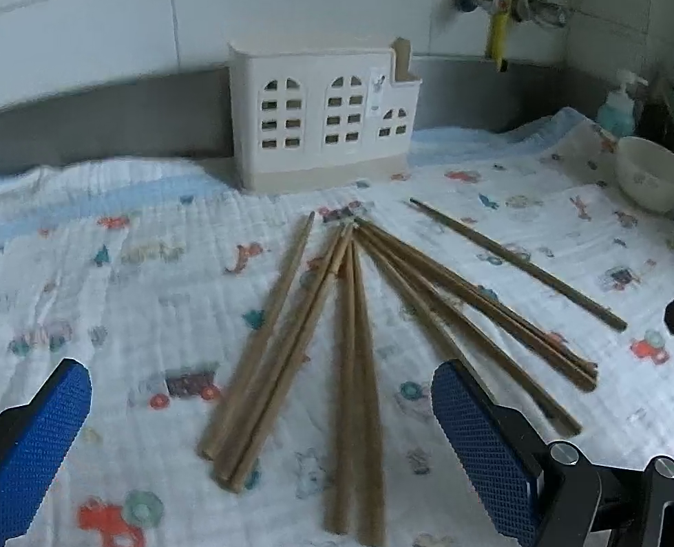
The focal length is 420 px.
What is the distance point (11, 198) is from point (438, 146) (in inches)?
20.43

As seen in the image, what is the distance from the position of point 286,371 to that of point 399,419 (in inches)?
2.82

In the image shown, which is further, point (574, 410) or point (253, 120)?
point (253, 120)

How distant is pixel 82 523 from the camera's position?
0.153 meters

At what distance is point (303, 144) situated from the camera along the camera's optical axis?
38.7 cm

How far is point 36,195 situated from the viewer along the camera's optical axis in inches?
13.66

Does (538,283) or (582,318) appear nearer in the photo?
(582,318)

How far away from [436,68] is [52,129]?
470 millimetres

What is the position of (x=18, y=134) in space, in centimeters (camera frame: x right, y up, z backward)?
(-32.9, 14.4, -33.4)

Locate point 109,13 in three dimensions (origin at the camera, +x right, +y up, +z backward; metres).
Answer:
(-0.220, 0.264, -0.323)

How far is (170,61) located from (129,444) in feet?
1.243

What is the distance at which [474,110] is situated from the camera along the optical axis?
1.868 feet

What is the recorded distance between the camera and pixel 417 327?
28.3cm

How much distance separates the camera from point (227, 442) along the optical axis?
0.675ft

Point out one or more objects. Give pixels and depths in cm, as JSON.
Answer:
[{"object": "patterned cloth", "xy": [120, 295], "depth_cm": 28.2}, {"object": "white utensil holder", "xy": [323, 123], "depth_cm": 37.9}]

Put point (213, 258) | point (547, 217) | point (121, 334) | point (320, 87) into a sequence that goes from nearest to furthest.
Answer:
1. point (121, 334)
2. point (213, 258)
3. point (320, 87)
4. point (547, 217)

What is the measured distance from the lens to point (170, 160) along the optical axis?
41.0cm

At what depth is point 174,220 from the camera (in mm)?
363
